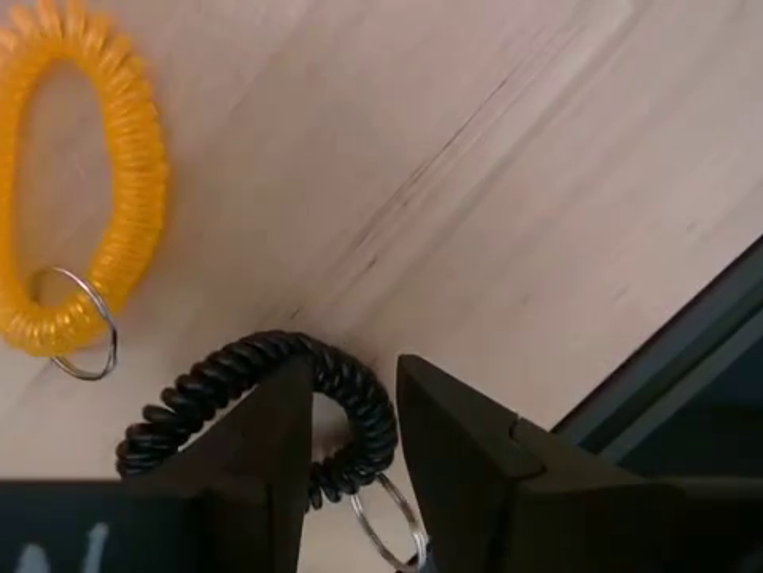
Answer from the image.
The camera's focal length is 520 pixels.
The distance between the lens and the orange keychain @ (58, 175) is 9.0 cm.
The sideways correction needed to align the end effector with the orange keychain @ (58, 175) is 5.5 cm left.
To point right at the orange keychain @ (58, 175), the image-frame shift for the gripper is up.
